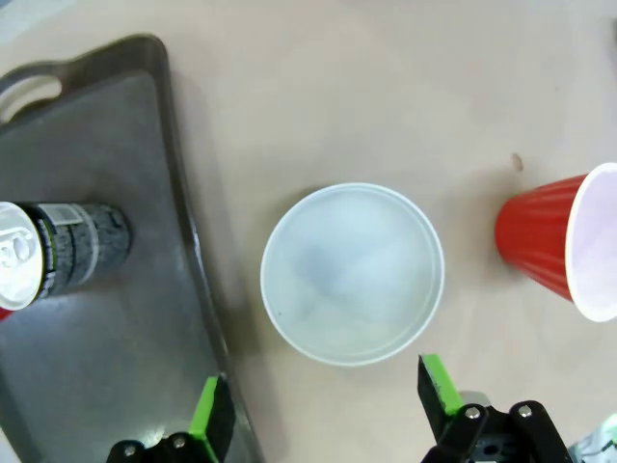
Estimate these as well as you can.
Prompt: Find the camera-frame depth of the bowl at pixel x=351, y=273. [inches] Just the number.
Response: 10.0

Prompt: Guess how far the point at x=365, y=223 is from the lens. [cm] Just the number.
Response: 24.7

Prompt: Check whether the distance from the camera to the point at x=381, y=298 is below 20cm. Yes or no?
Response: no

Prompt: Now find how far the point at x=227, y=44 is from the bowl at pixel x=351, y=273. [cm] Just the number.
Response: 19.4

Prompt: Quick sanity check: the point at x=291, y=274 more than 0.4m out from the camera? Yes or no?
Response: no

